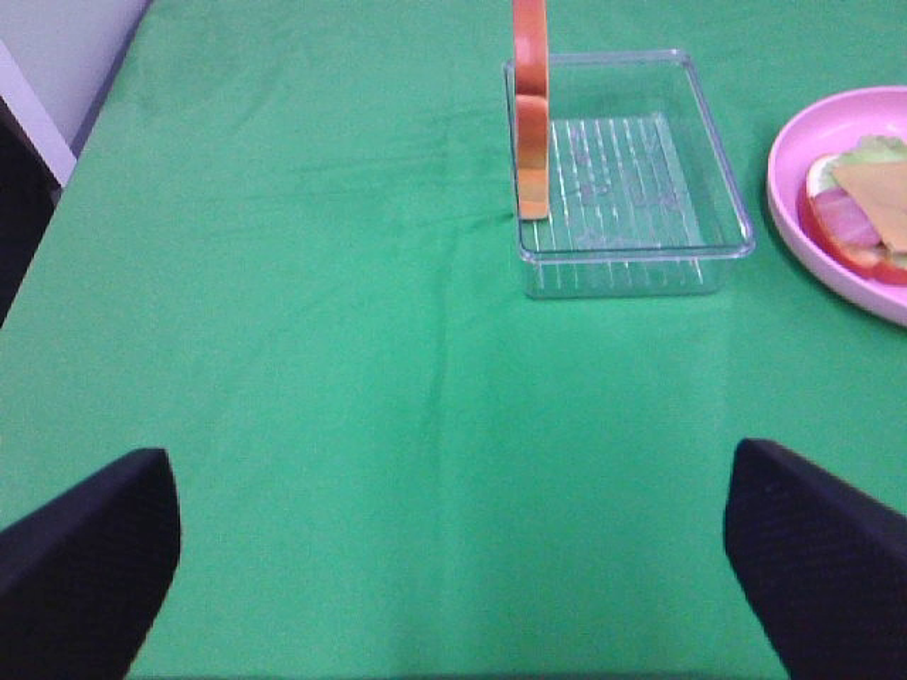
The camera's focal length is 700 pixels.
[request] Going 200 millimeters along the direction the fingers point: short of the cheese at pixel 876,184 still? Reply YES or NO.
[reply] YES
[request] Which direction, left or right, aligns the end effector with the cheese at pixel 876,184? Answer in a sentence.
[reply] To center on the cheese at pixel 876,184, the arm must translate right.
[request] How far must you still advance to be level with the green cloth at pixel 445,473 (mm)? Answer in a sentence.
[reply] The gripper's remaining advance to be level with the green cloth at pixel 445,473 is 217 millimeters.
